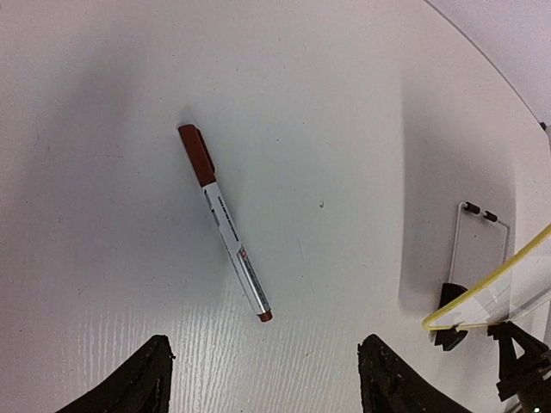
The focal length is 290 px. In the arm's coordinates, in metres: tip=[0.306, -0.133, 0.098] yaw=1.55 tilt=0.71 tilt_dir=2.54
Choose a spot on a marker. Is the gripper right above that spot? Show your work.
Marker: at (192, 138)
Going straight down, the gripper lands at: (205, 297)
Offset right in the image ≈ -0.012 m
Offset up in the image ≈ 0.105 m
Image right, in the arm's axes = (cos(yaw), sin(yaw)) = (cos(1.55), sin(1.55)) = (0.021, 1.000)
Image up, in the arm's axes = (-sin(yaw), cos(yaw)) = (-1.000, 0.021)
Move = offset right · image right + offset up · image up = -0.012 · (0.021, 1.000) + 0.105 · (-1.000, 0.021) = (-0.105, -0.010) m
Goal = tip + move = (0.306, -0.133) + (-0.105, -0.010) = (0.201, -0.143) m
Length of the move = √((-0.105)² + (-0.010)²) = 0.105 m
Lined up (within 0.02 m)? 0.105 ≥ 0.02, so no
